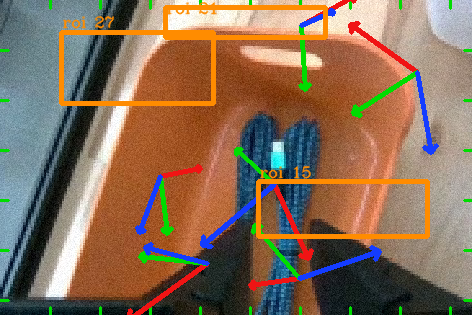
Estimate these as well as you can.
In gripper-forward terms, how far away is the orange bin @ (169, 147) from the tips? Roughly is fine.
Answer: 12 centimeters
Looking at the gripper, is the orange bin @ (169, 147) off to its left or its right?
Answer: left
